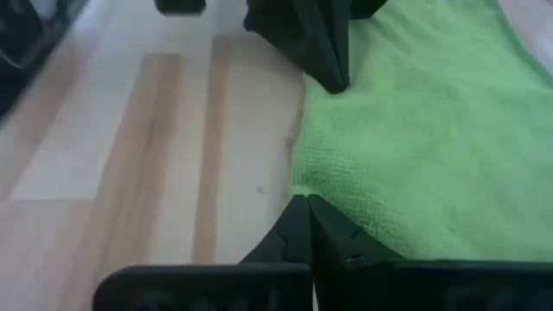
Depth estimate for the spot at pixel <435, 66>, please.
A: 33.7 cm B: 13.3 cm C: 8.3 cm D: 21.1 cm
D: 21.1 cm
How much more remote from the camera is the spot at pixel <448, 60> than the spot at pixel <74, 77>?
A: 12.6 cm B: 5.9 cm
B: 5.9 cm
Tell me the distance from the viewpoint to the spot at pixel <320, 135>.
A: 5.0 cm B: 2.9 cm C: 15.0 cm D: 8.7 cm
C: 15.0 cm
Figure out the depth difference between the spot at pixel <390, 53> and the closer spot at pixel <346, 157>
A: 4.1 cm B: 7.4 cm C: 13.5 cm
B: 7.4 cm
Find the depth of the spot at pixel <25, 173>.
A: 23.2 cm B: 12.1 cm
B: 12.1 cm
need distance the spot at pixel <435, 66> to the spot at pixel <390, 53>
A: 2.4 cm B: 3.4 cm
B: 3.4 cm
